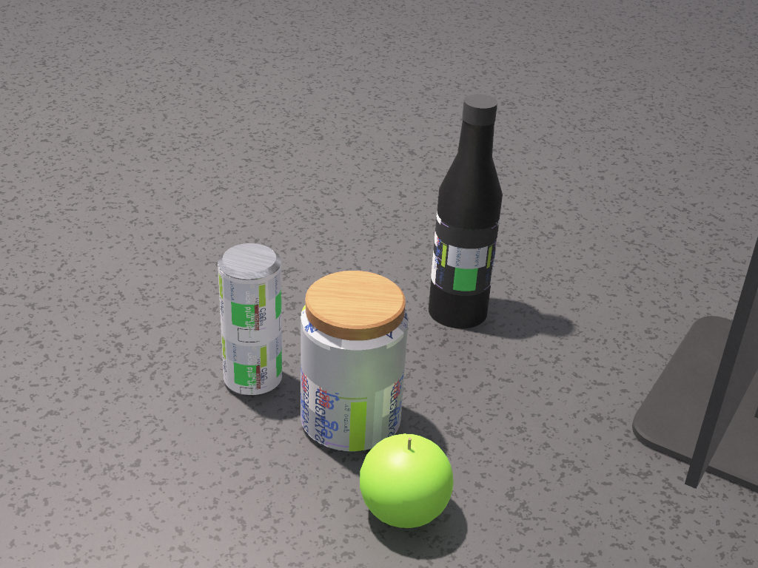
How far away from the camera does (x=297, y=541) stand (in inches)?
31.28

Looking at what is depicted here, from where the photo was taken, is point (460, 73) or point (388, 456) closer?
point (388, 456)

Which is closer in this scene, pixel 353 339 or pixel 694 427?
pixel 353 339

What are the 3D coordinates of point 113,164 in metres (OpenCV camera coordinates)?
(-0.327, -0.147, 1.277)

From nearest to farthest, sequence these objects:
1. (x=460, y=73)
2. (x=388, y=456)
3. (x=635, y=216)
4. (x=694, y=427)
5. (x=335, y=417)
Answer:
(x=388, y=456), (x=335, y=417), (x=694, y=427), (x=635, y=216), (x=460, y=73)

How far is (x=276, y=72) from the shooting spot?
153.4cm

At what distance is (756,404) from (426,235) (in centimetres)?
40.6

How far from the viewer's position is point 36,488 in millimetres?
828

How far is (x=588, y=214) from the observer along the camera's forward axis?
1228mm

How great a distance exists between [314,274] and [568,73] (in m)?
0.675

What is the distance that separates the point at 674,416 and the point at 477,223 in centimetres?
24.7

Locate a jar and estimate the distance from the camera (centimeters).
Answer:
[352,359], 81.5 centimeters

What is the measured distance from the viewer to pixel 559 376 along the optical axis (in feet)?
3.197

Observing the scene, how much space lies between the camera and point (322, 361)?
0.825 metres

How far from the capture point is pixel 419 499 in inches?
30.41

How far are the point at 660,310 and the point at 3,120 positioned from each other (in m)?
0.871

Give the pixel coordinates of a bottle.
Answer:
(467, 222)

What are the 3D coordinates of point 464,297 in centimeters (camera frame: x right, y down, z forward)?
(8.3, 1.3, 100.9)

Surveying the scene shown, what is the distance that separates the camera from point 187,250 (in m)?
1.125
